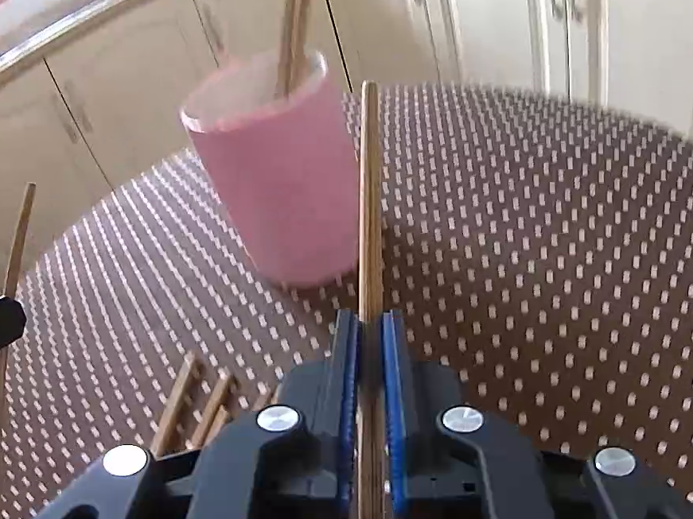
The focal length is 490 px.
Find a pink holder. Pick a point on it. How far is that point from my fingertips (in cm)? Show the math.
Where the fingertips would meet: pixel (374, 337), depth ≈ 12.9 cm
Pink holder: pixel (280, 181), depth ≈ 23.6 cm
Ahead = object depth − fingertip depth = 23.6 − 12.9 = 10.7 cm
Right of the fingertips ≈ -4.5 cm
Down from the fingertips ≈ -4.6 cm
Distance = √(ahead² + right² + down²) = √(10.7² + (-4.5)² + (-4.6)²) = 12.5 cm
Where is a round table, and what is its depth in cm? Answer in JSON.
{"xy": [606, 269], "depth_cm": 23.9}
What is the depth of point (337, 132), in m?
0.250
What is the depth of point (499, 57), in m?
1.192
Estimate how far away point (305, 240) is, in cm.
26.1
